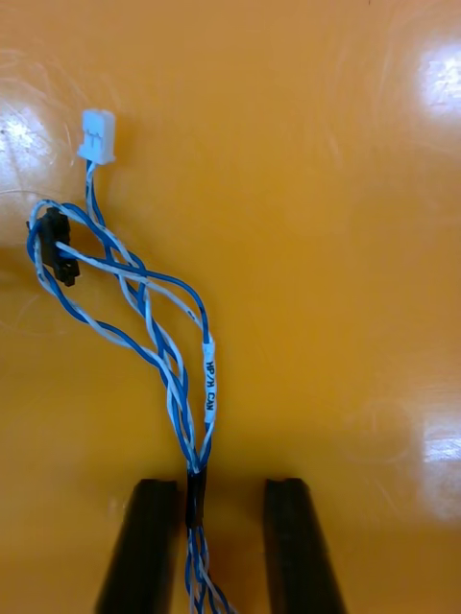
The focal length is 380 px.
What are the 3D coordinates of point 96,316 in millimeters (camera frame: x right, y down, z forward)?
(-29, 2, 86)

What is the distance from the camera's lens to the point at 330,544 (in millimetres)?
105

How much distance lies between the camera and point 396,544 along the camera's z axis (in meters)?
0.105

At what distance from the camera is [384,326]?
0.281 ft

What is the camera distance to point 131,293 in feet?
0.273

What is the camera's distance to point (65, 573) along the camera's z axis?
111 mm

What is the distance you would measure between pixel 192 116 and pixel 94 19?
2.4cm

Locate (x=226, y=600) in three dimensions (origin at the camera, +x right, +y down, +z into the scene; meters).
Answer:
(0.001, 0.086, 0.110)

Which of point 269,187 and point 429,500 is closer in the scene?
point 269,187

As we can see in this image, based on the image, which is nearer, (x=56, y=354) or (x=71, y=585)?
(x=56, y=354)

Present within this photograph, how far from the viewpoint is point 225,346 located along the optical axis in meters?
0.088

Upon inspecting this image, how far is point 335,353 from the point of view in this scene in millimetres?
88

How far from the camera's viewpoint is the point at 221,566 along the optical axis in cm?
10.9

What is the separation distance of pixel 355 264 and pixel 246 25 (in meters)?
0.051

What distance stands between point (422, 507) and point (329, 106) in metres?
0.102

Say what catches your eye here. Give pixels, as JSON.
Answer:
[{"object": "blue-and-white cable", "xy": [208, 378]}]
